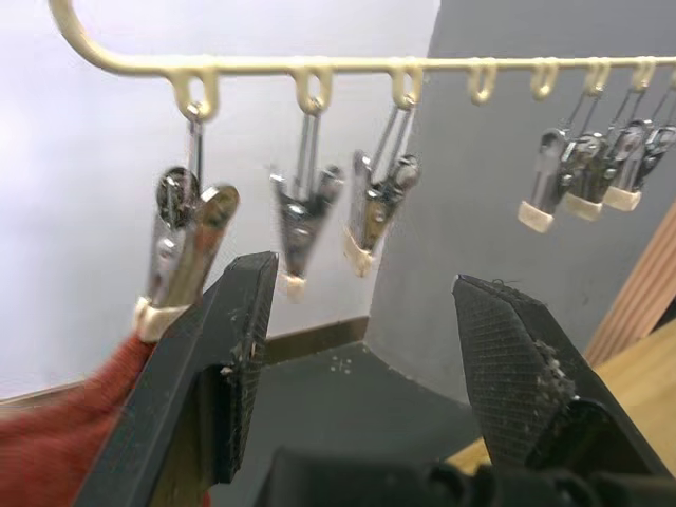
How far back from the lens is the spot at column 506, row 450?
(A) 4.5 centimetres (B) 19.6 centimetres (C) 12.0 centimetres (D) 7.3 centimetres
(D) 7.3 centimetres

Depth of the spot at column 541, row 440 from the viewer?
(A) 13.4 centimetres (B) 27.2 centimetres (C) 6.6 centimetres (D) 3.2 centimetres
(C) 6.6 centimetres

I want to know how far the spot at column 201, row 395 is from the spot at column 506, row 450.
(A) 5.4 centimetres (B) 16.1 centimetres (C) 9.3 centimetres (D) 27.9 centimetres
(A) 5.4 centimetres

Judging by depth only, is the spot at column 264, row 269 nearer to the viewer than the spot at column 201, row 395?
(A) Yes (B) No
(B) No

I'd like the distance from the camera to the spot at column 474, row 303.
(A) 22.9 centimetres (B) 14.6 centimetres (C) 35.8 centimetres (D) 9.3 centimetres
(D) 9.3 centimetres

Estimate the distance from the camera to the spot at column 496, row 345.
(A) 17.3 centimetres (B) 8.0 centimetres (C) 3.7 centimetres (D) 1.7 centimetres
(B) 8.0 centimetres

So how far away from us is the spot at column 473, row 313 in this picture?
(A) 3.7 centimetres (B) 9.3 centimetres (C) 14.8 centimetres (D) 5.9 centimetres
(B) 9.3 centimetres

